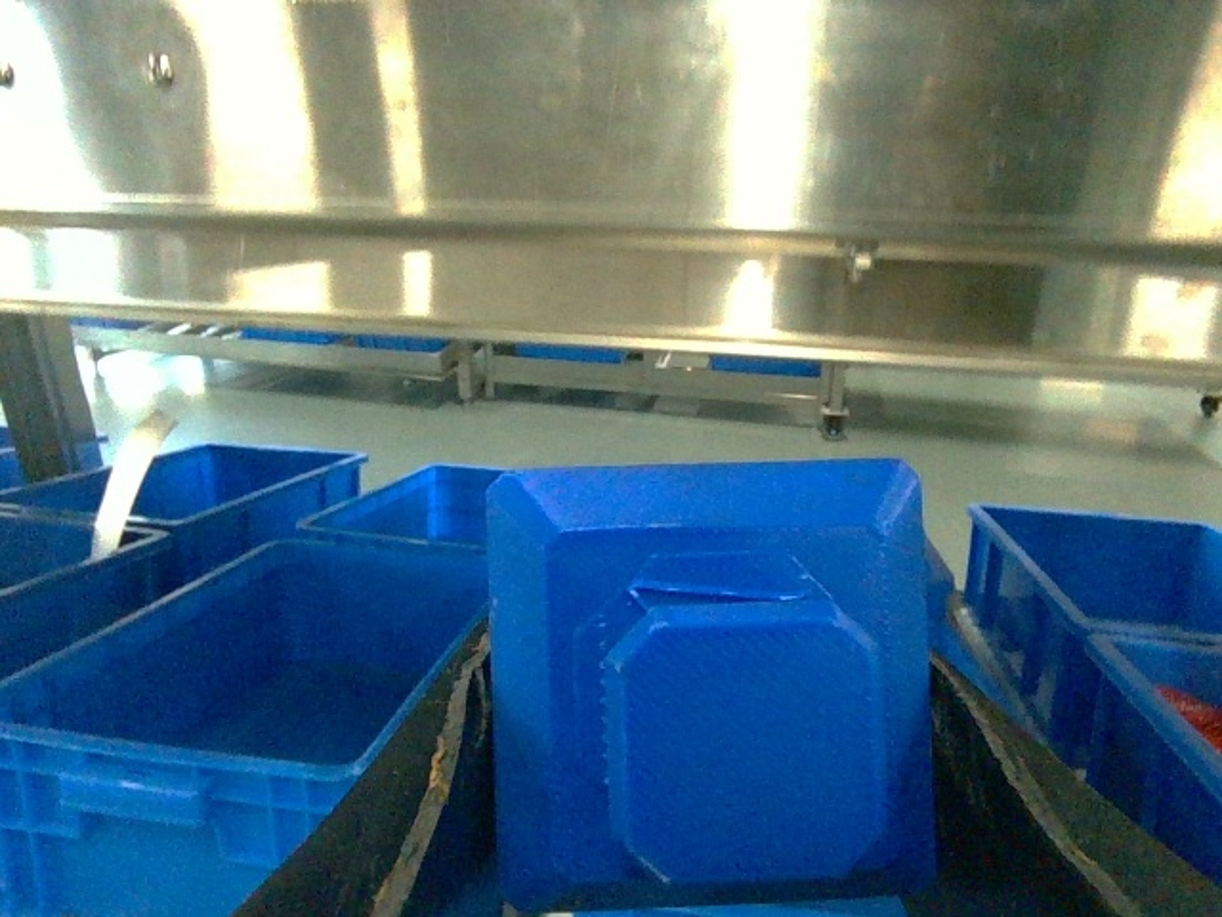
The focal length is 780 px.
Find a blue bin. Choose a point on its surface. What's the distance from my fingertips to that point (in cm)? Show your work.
Where the fingertips would meet: pixel (696, 650), depth ~ 10.0 cm
Blue bin: pixel (711, 629), depth ~ 6.6 cm
Ahead = object depth - fingertip depth = 6.6 - 10.0 = -3.4 cm
Right of the fingertips ~ -0.2 cm
Down from the fingertips ~ -0.9 cm
Total distance = sqrt(ahead**2 + right**2 + down**2) = sqrt((-3.4)**2 + (-0.2)**2 + (-0.9)**2) = 3.5 cm
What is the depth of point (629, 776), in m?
0.068
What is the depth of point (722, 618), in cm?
6.7
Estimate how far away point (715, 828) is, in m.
0.070
